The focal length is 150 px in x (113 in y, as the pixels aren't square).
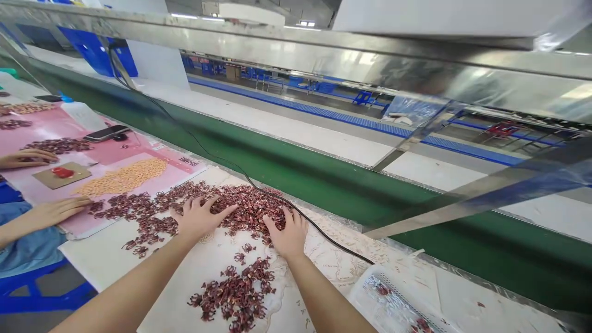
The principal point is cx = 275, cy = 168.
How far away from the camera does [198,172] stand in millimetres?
574

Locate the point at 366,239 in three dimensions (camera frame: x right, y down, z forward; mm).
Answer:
(269, 279, 432)

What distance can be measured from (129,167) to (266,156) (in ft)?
1.744

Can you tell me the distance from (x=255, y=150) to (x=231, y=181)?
0.275m

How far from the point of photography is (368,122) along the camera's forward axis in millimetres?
3778

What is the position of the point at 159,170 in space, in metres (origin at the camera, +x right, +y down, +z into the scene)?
(-0.443, 0.007, 0.560)

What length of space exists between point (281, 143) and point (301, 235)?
618 millimetres

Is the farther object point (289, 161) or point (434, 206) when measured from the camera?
point (289, 161)

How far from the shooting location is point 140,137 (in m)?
0.708

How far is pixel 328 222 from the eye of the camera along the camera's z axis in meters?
0.465

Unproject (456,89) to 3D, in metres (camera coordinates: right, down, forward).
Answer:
(0.533, -0.309, 0.428)

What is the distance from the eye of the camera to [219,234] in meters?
0.400

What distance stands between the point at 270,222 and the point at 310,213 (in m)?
0.169

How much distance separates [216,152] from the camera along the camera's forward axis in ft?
2.256

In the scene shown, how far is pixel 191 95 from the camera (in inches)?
52.57

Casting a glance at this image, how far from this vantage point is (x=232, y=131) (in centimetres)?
85.1

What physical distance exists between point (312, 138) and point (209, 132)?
620mm

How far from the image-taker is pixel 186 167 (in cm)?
58.9

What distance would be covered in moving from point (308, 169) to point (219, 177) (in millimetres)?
391
